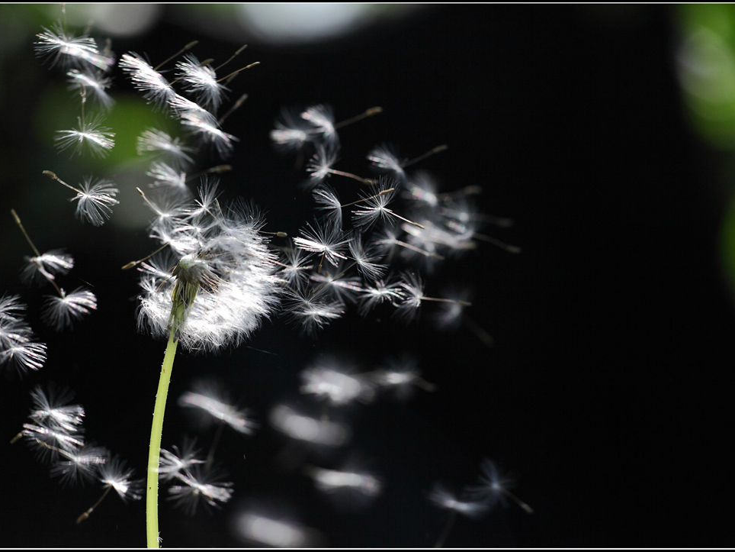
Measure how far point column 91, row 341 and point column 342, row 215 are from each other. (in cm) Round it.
6 centimetres
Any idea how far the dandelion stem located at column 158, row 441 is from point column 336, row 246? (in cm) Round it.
4 centimetres
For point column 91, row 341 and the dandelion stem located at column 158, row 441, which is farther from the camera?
Point column 91, row 341
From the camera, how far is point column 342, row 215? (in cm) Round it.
12 centimetres
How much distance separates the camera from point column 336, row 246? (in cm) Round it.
12 centimetres
